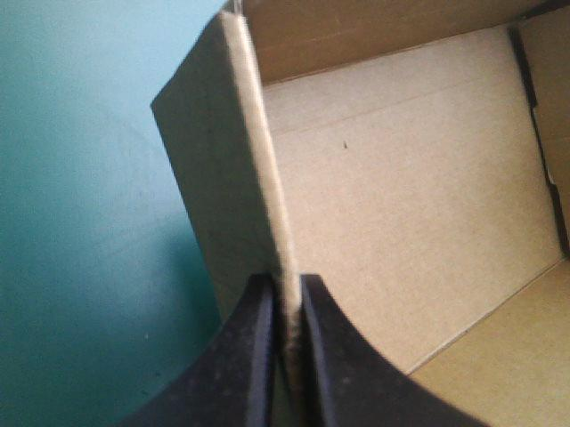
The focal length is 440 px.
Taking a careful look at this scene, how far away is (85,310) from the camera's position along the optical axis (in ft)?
0.973

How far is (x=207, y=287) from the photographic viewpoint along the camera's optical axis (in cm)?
32.5

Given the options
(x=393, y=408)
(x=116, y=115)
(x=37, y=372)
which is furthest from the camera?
(x=116, y=115)

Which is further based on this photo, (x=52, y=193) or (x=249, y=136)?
(x=52, y=193)

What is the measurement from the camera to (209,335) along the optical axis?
315 millimetres

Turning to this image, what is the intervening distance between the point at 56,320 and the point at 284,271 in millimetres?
243

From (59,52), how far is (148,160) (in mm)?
113

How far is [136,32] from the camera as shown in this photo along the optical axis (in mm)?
378

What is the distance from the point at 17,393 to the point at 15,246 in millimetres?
92

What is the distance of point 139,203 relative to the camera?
1.081 ft

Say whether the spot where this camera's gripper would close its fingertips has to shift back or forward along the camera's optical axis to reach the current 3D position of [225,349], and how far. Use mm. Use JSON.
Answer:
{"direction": "back", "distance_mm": 39}

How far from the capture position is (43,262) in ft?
0.978

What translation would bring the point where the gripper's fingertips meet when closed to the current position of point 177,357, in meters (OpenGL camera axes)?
(-0.073, -0.083, -0.185)

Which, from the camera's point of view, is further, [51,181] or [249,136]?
[51,181]

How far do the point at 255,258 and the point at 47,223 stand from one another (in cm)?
24.0

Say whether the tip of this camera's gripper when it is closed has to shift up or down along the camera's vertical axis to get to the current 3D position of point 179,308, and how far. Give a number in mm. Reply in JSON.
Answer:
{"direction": "down", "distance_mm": 52}

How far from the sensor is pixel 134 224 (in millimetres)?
323

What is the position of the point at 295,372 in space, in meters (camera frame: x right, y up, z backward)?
(0.003, -0.043, -0.106)

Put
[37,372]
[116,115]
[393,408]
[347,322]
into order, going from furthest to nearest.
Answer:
[116,115] → [37,372] → [347,322] → [393,408]

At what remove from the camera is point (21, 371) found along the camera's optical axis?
276mm

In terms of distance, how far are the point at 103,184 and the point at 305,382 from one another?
0.880 ft

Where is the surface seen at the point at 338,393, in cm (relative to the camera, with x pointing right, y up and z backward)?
(0.8, -3.0, -6.6)

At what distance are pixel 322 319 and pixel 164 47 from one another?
0.344 metres

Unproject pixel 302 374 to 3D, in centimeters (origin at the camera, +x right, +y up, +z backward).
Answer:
(0.5, -4.3, -10.5)

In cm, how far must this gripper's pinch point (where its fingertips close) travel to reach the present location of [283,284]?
1.6

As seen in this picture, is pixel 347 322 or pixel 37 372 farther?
pixel 37 372

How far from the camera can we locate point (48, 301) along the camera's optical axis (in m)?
0.292
